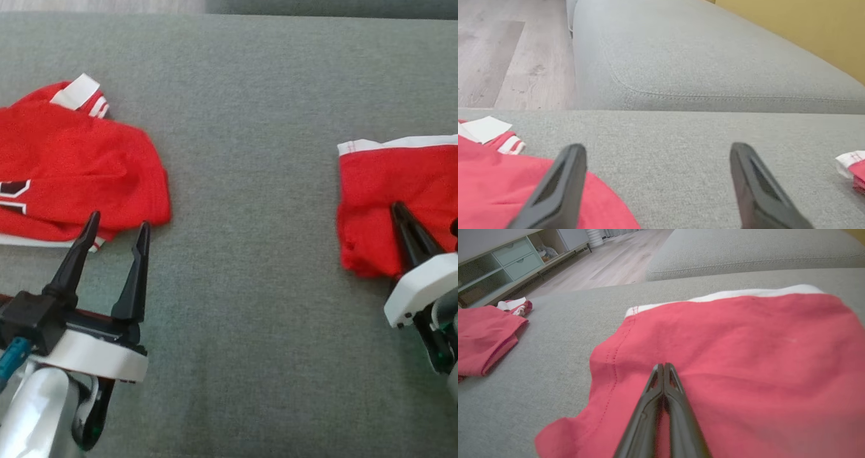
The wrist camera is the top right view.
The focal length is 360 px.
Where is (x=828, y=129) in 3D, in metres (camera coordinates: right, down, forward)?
(0.193, 0.018, 0.418)

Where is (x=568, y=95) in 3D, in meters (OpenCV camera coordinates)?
(-0.332, -0.067, 1.299)

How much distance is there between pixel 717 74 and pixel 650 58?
12.4cm

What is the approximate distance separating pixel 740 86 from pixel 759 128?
244 millimetres

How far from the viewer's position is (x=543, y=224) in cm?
7.2

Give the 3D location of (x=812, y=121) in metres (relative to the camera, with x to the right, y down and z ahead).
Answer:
(0.182, 0.010, 0.437)

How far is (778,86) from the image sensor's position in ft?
2.150

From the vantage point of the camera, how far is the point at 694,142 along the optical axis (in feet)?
1.147

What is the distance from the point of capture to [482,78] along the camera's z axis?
53.63 inches

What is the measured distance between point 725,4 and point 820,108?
994 mm

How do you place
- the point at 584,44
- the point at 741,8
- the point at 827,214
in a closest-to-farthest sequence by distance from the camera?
the point at 827,214, the point at 584,44, the point at 741,8

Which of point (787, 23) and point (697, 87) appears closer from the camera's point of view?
point (697, 87)

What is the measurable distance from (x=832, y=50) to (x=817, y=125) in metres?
0.571

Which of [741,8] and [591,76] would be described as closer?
[591,76]

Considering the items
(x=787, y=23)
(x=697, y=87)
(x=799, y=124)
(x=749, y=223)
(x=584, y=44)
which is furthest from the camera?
(x=787, y=23)

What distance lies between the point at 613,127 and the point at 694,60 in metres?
0.346

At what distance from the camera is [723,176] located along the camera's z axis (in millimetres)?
297

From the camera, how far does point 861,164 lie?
0.286 m

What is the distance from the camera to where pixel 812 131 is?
16.04 inches

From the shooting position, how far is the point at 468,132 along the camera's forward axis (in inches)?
10.59

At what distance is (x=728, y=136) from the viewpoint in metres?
0.367

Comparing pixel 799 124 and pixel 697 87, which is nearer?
pixel 799 124

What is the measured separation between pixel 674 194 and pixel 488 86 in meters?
1.217
